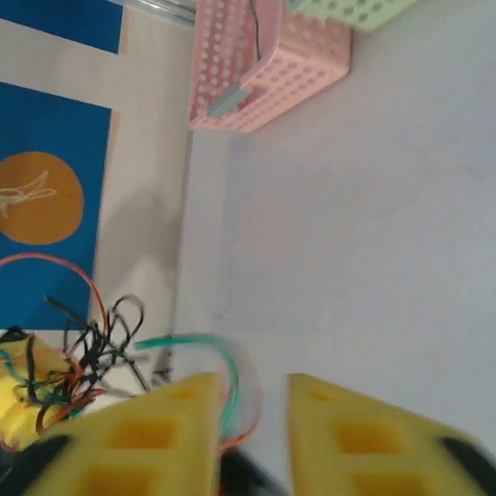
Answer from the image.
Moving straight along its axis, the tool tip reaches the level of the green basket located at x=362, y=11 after 30 cm.
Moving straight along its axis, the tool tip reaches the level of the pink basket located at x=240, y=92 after 33 cm.
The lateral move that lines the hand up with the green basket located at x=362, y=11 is 8 cm to the right.
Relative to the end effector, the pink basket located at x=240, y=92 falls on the left.
